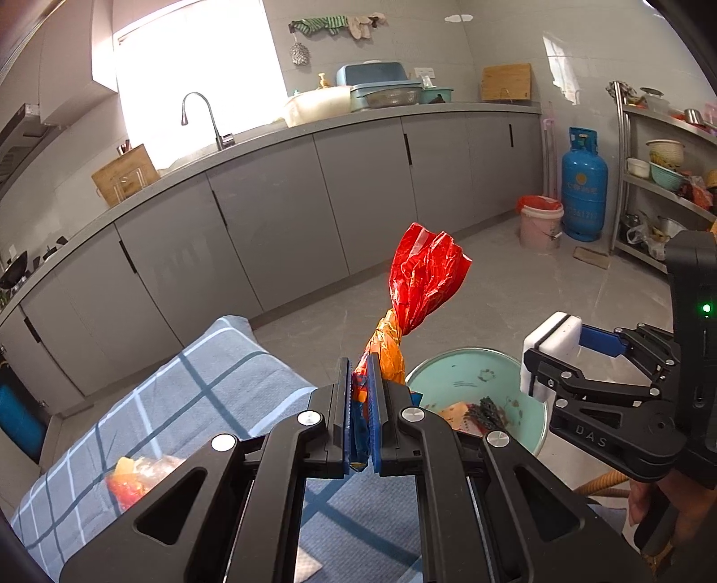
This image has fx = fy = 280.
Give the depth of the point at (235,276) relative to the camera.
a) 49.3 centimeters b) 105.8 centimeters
b)
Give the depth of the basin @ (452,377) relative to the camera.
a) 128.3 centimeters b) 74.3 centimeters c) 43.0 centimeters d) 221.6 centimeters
c)
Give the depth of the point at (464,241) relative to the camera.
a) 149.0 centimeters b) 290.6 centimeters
a)
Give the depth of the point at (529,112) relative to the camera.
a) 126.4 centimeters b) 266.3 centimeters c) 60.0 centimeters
a)
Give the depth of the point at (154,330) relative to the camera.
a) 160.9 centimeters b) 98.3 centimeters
b)
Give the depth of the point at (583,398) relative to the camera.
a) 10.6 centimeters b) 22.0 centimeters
a)
